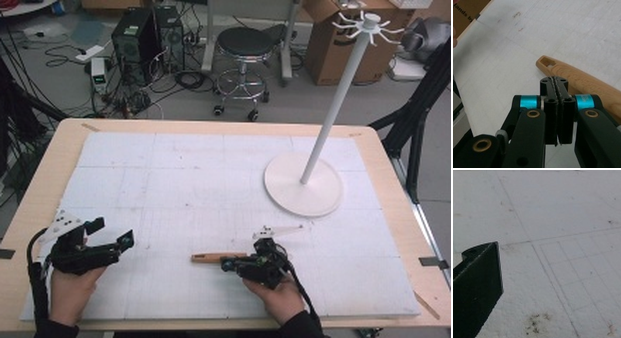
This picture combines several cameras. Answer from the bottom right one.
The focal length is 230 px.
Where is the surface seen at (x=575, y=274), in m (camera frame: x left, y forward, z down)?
(-0.035, 0.205, 0.019)

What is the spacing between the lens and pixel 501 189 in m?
0.275

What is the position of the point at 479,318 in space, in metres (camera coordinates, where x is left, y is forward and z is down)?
(0.019, 0.085, 0.022)

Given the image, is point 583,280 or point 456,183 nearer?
point 583,280

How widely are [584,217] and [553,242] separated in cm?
6.4

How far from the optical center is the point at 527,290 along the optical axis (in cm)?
18.7

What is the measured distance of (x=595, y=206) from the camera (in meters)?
0.286

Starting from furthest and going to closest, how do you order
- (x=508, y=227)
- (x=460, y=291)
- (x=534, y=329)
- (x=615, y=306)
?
(x=508, y=227) > (x=615, y=306) > (x=534, y=329) > (x=460, y=291)

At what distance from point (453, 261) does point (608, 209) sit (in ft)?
0.630

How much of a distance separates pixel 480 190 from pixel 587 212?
12.5cm

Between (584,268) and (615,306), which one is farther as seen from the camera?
(584,268)

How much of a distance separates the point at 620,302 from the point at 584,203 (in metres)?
0.144

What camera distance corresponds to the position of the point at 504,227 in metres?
0.232

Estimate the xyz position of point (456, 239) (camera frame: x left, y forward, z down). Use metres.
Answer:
(0.067, 0.212, -0.013)

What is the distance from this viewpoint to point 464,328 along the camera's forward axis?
0.075m

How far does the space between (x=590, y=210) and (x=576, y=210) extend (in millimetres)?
19

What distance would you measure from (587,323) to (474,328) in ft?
0.368

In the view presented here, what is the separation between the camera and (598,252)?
229 mm

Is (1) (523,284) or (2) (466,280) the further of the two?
(1) (523,284)

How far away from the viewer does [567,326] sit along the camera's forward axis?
0.170 metres

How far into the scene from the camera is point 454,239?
21.2 centimetres

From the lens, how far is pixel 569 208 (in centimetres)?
27.2

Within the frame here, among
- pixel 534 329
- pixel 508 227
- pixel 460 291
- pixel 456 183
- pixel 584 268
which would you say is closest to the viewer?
pixel 460 291
